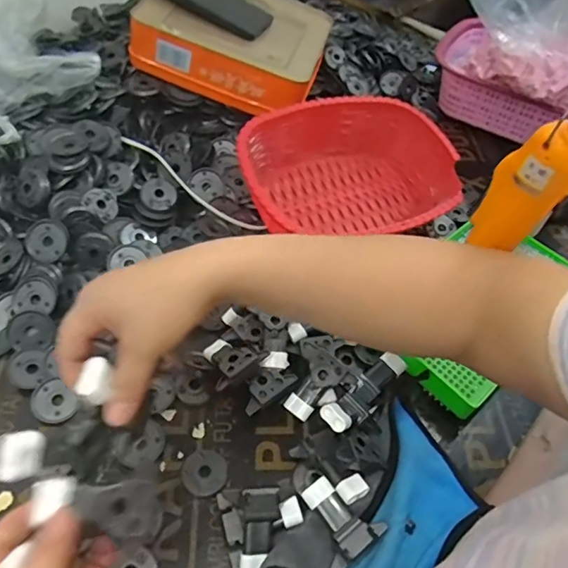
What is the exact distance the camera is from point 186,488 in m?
0.42

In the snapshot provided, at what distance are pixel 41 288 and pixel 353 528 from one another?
36.5 centimetres

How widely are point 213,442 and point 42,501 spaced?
0.18 meters

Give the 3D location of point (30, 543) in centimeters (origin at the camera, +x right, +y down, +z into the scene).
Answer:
(-14.1, 14.4, 27.8)

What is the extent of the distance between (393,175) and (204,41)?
30.1cm

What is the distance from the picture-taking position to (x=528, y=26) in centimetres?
68.9

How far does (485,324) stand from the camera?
0.32 metres

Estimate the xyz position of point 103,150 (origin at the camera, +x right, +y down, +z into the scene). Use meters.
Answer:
(-0.208, -0.154, 0.579)

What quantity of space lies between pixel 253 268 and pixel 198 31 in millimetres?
473

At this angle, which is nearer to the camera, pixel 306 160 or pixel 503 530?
pixel 503 530

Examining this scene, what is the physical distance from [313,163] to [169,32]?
0.24 metres

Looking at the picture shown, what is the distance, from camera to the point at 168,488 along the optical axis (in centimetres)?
42.5

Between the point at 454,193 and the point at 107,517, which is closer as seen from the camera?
the point at 107,517

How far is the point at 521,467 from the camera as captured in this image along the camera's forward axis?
49.1cm

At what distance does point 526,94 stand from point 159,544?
2.330 feet

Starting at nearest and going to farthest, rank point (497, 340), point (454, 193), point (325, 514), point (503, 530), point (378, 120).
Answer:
1. point (503, 530)
2. point (497, 340)
3. point (325, 514)
4. point (454, 193)
5. point (378, 120)

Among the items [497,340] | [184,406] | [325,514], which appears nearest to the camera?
[497,340]

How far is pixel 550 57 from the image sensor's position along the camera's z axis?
2.132ft

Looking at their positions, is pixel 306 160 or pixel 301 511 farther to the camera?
pixel 306 160

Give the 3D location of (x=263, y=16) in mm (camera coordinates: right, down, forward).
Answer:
(-29, -374, 701)

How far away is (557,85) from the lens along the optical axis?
683mm

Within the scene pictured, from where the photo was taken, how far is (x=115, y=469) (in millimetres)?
433

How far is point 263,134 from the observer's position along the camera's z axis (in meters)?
0.58
